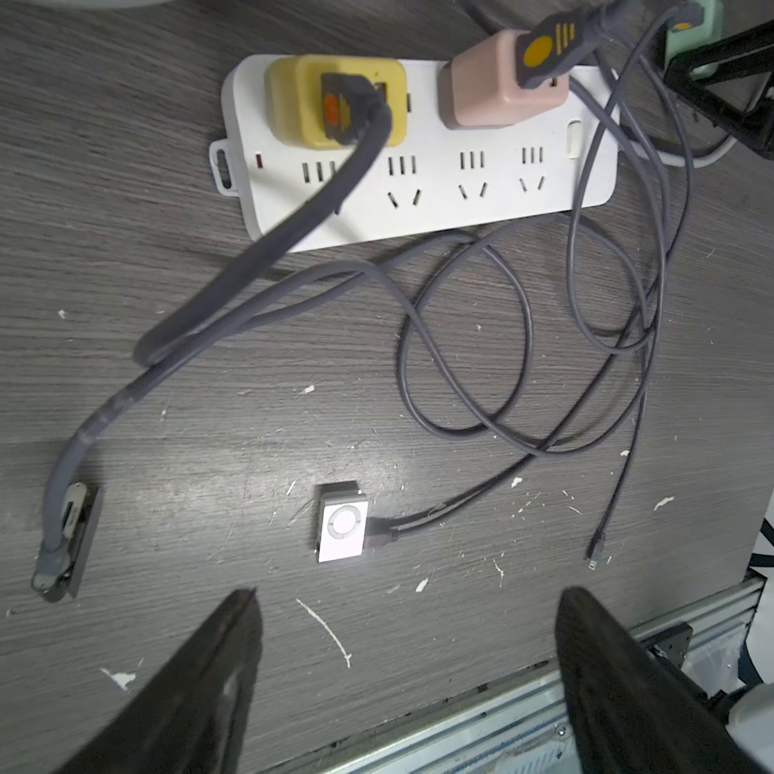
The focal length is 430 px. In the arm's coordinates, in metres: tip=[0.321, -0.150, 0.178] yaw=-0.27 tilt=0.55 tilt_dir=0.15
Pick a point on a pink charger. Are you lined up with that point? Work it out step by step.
Pink charger: pixel (487, 88)
Where the gripper would land: (254, 404)
Error right in the picture ≈ 0.092 m
Error up in the picture ≈ 0.135 m
Picture right, in the arm's axes = (cos(yaw), sin(yaw)) = (cos(-0.27), sin(-0.27)) = (0.964, -0.267)
Picture up, in the arm's axes = (-sin(yaw), cos(yaw)) = (0.267, 0.964)
Move = error right × picture right + error up × picture up = 0.092 × (0.964, -0.267) + 0.135 × (0.267, 0.964) = (0.125, 0.106) m
Goal = tip + move = (0.321, -0.150) + (0.125, 0.106) = (0.446, -0.044) m
Distance to move = √(0.125² + 0.106²) = 0.164 m
Lined up (within 0.02 m)? 0.164 ≥ 0.02, so no
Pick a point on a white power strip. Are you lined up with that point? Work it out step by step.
White power strip: pixel (438, 195)
Where the gripper would land: (254, 404)
Error right in the picture ≈ 0.094 m
Error up in the picture ≈ 0.100 m
Picture right, in the arm's axes = (cos(yaw), sin(yaw)) = (cos(-0.27), sin(-0.27)) = (0.964, -0.267)
Picture up, in the arm's axes = (-sin(yaw), cos(yaw)) = (0.267, 0.964)
Move = error right × picture right + error up × picture up = 0.094 × (0.964, -0.267) + 0.100 × (0.267, 0.964) = (0.117, 0.071) m
Goal = tip + move = (0.321, -0.150) + (0.117, 0.071) = (0.438, -0.079) m
Distance to move = √(0.117² + 0.071²) = 0.137 m
Lined up (within 0.02 m)? 0.137 ≥ 0.02, so no
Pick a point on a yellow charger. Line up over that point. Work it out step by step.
Yellow charger: pixel (300, 101)
Where the gripper would land: (254, 404)
Error right in the picture ≈ 0.010 m
Error up in the picture ≈ 0.118 m
Picture right, in the arm's axes = (cos(yaw), sin(yaw)) = (cos(-0.27), sin(-0.27)) = (0.964, -0.267)
Picture up, in the arm's axes = (-sin(yaw), cos(yaw)) = (0.267, 0.964)
Move = error right × picture right + error up × picture up = 0.010 × (0.964, -0.267) + 0.118 × (0.267, 0.964) = (0.041, 0.111) m
Goal = tip + move = (0.321, -0.150) + (0.041, 0.111) = (0.362, -0.039) m
Distance to move = √(0.041² + 0.111²) = 0.118 m
Already lined up (within 0.02 m)? 0.118 ≥ 0.02, so no
